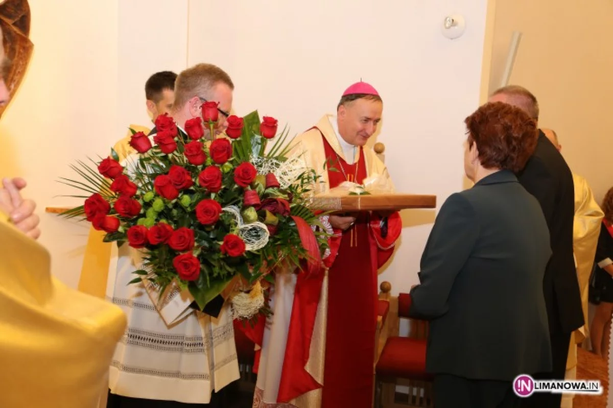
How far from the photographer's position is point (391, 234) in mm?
3959

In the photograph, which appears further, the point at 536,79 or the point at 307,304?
the point at 536,79

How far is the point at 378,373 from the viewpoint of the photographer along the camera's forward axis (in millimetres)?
3955

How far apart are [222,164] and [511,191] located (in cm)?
126

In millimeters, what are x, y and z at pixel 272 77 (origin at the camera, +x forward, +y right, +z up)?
(5066, -314, 1149)

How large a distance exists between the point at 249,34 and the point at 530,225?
3510 mm

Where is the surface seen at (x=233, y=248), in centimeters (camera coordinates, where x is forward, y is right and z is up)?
(199, -26, -16)

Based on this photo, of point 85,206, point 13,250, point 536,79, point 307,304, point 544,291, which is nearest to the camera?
point 13,250

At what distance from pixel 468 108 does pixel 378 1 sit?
121 centimetres

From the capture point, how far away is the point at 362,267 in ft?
12.9

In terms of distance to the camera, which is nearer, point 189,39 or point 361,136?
point 361,136

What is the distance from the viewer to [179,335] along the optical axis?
2.49 meters

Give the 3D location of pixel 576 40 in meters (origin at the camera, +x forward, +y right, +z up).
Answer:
(6.91, 3.35, 2.03)

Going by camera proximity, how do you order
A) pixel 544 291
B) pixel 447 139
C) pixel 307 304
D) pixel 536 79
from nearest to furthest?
pixel 544 291 → pixel 307 304 → pixel 447 139 → pixel 536 79

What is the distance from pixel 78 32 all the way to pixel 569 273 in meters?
4.00

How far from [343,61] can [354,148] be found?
1.08 metres

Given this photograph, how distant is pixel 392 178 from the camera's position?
4.80 m

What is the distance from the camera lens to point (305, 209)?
231 centimetres

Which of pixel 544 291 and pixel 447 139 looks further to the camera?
pixel 447 139

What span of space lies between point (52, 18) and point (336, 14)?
2.29m

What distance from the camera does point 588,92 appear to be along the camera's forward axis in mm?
7176

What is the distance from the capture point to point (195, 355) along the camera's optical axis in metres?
2.49

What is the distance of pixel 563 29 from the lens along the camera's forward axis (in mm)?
6727
